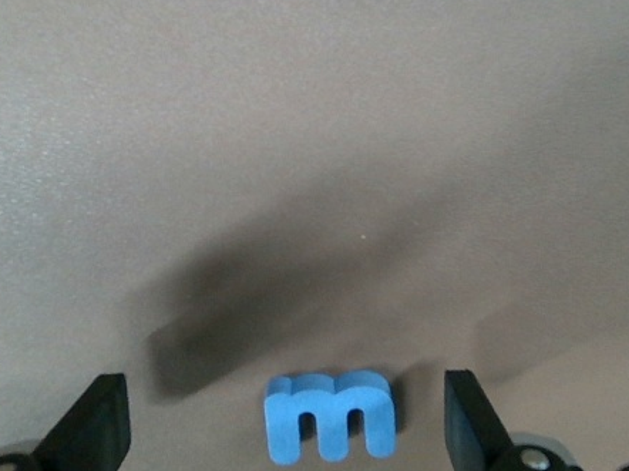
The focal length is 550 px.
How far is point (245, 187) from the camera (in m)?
0.15
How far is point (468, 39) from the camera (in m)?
0.14
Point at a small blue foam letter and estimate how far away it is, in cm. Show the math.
Position in the image: (328, 397)
Edge pixels: (327, 376), (333, 460)
Span in pixels = √((333 − 327)² + (460 − 376)²) = 84 px
Actual span ≈ 2.4 cm
Depth = focal length × actual span / span in pixels = 550 × 2.4 / 84 = 15.7 cm
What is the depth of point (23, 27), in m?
0.14
